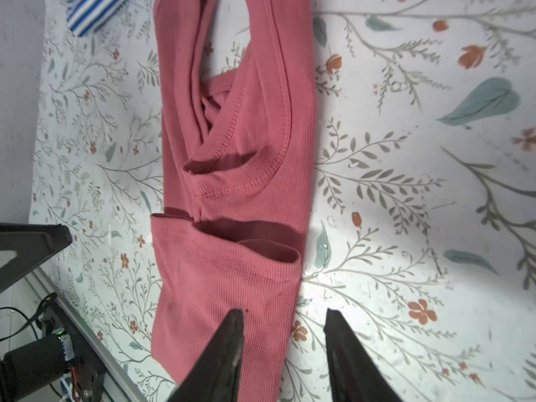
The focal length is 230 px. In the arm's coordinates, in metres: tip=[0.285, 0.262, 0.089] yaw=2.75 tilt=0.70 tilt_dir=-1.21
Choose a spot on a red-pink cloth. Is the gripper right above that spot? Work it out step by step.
Red-pink cloth: at (229, 231)
Where the gripper would land: (335, 272)
Error right in the image ≈ -0.079 m
Error up in the image ≈ 0.024 m
Image right, in the arm's axes = (cos(yaw), sin(yaw)) = (cos(2.75), sin(2.75)) = (-0.924, 0.382)
Image up, in the arm's axes = (-sin(yaw), cos(yaw)) = (-0.382, -0.924)
Move = error right × image right + error up × image up = -0.079 × (-0.924, 0.382) + 0.024 × (-0.382, -0.924) = (0.064, -0.052) m
Target = tip + move = (0.285, 0.262) + (0.064, -0.052) = (0.349, 0.210) m
Distance to move = √(0.064² + (-0.052)²) = 0.082 m
Lined up (within 0.02 m)? 0.082 ≥ 0.02, so no
